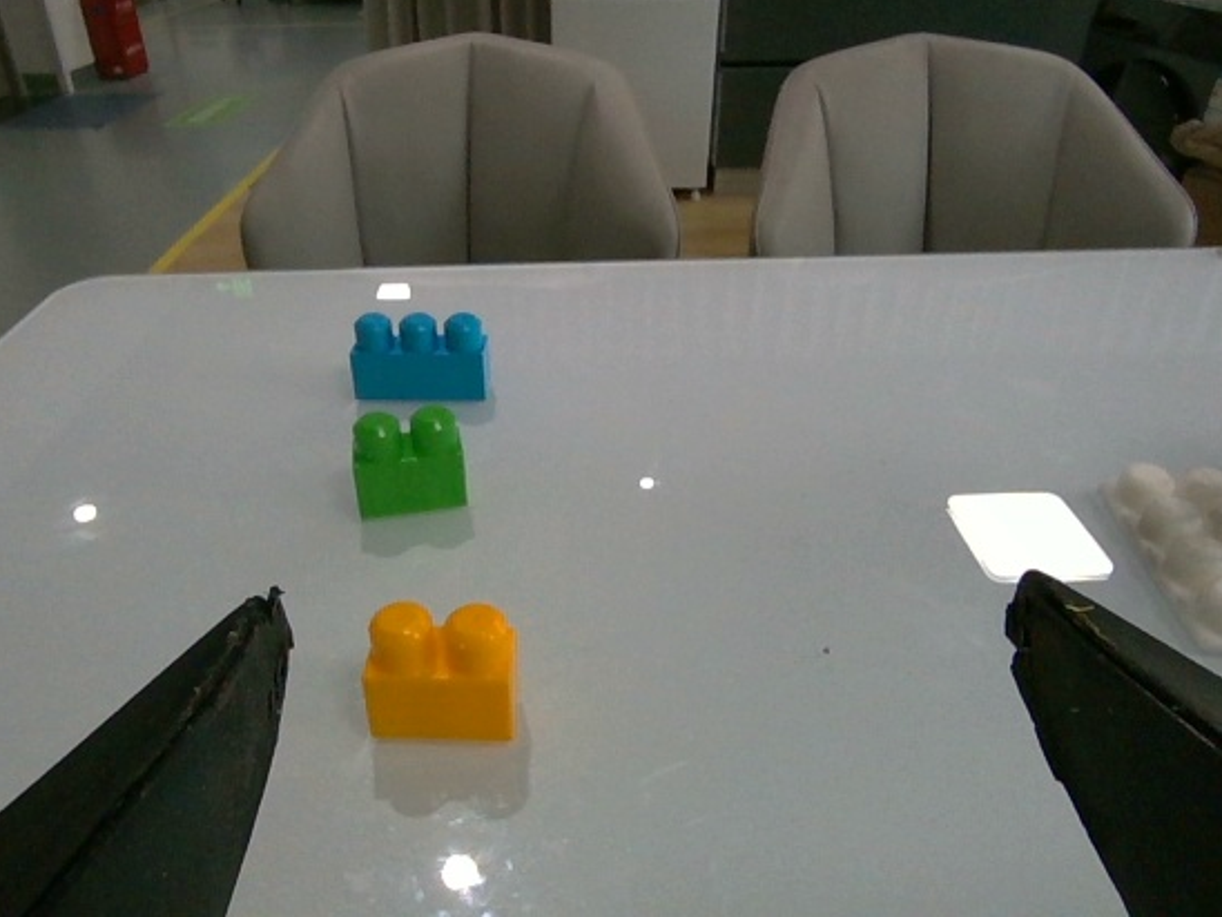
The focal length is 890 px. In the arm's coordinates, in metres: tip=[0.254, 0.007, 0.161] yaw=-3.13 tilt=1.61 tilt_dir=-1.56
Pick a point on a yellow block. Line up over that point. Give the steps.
Yellow block: at (444, 674)
Where the gripper would land: below the image
Gap right in the image ≈ -0.042 m
Gap up in the image ≈ 0.192 m
Image right, in the arm's axes = (cos(yaw), sin(yaw)) = (cos(-3.13), sin(-3.13)) = (-1.000, -0.012)
Image up, in the arm's axes = (-sin(yaw), cos(yaw)) = (0.012, -1.000)
Move = gap right · image right + gap up · image up = -0.042 · (-1.000, -0.012) + 0.192 · (0.012, -1.000) = (0.044, -0.191) m
New position = tip + move = (0.254, 0.007) + (0.044, -0.191) = (0.298, -0.184) m
Distance to move = √(0.044² + (-0.191)²) = 0.196 m
Lined up before the move (within 0.02 m)? 0.196 ≥ 0.02, so no
